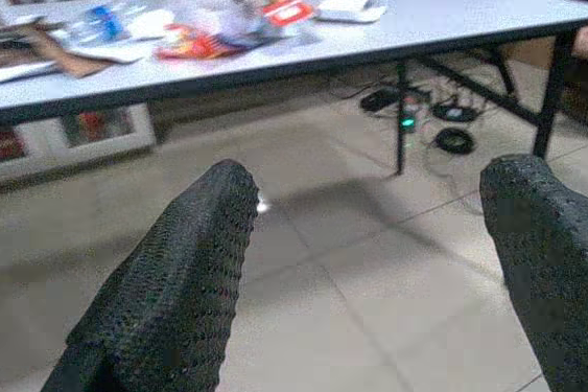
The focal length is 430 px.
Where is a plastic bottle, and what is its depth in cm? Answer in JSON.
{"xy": [101, 25], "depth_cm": 64.1}
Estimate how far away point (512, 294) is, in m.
0.09
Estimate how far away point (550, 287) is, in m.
0.07
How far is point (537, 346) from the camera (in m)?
0.08
